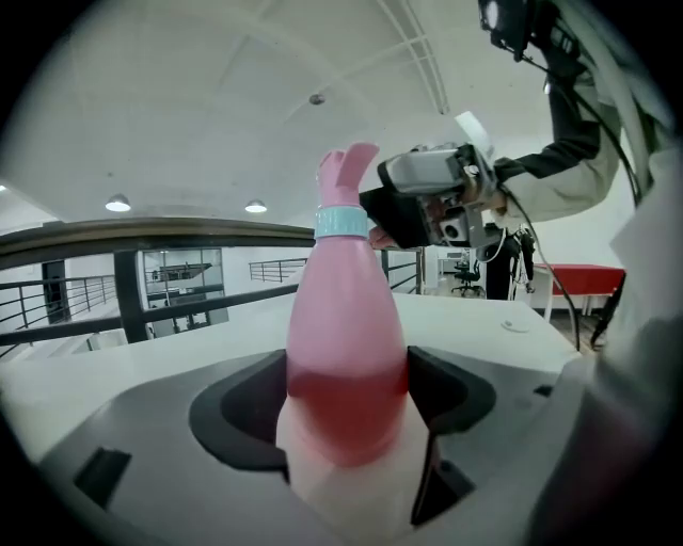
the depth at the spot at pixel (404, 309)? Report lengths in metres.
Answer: 0.435 m
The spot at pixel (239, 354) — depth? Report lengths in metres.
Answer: 0.229 m
